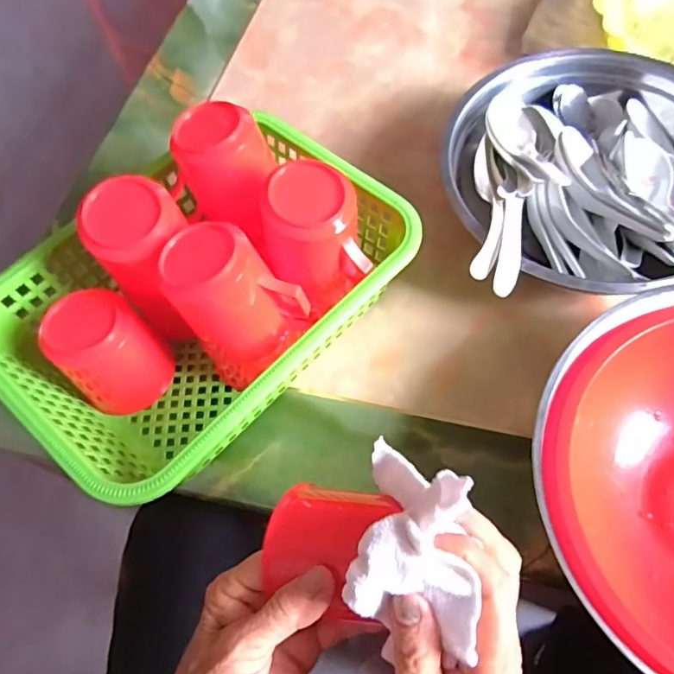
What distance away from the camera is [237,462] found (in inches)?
16.14

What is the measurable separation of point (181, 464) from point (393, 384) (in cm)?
17.7

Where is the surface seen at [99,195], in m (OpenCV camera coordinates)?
(-0.152, -0.089, 0.376)

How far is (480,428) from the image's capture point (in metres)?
0.40

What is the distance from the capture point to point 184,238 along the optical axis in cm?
36.1

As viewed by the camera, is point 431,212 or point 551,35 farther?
point 551,35

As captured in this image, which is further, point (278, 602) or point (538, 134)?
point (538, 134)

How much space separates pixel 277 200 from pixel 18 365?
0.23m

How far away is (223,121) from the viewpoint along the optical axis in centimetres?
41.3

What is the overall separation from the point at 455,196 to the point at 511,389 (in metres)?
0.16

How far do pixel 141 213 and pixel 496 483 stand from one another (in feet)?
1.02

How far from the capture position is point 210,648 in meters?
0.25

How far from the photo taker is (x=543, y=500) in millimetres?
301

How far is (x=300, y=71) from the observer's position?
64.1cm

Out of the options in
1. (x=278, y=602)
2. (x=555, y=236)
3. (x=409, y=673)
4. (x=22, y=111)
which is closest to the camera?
(x=409, y=673)

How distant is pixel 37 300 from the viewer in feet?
1.45

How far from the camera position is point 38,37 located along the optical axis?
156.9 cm

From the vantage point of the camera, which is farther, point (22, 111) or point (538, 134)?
point (22, 111)

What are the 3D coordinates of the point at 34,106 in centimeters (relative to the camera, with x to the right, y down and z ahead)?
(-72.5, -54.7, 144.5)

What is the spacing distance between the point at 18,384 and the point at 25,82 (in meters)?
1.40

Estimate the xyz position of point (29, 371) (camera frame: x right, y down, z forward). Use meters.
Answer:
(-0.227, 0.029, 0.420)

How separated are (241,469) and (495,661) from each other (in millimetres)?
250

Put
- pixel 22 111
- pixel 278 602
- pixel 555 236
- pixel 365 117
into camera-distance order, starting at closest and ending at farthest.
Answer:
pixel 278 602
pixel 555 236
pixel 365 117
pixel 22 111
